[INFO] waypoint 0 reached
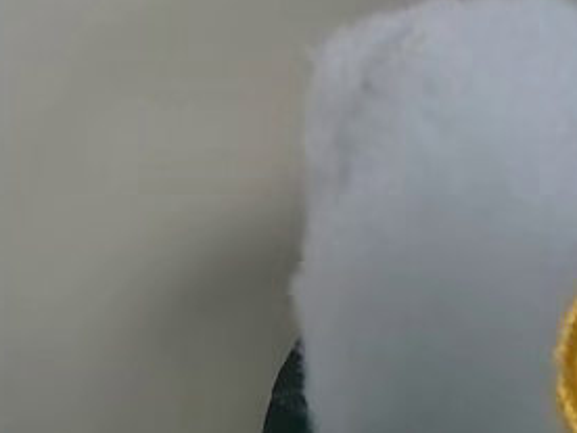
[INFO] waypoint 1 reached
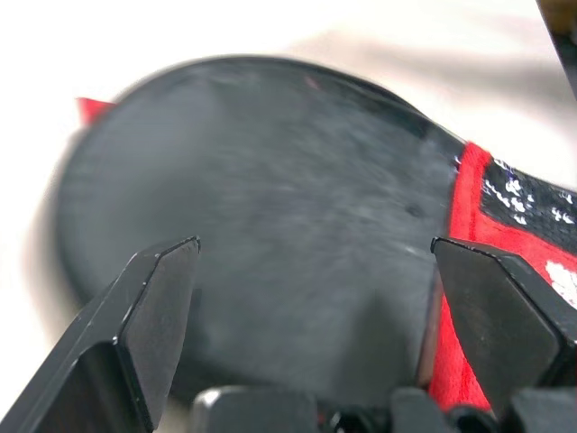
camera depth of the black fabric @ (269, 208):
0.152 m
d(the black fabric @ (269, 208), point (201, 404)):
0.107 m
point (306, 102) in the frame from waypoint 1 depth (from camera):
0.200 m
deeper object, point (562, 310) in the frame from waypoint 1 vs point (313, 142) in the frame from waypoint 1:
point (313, 142) in the frame from waypoint 1
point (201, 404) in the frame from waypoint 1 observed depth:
0.050 m
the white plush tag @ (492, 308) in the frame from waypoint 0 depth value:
0.057 m
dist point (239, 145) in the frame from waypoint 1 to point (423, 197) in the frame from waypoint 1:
0.092 m
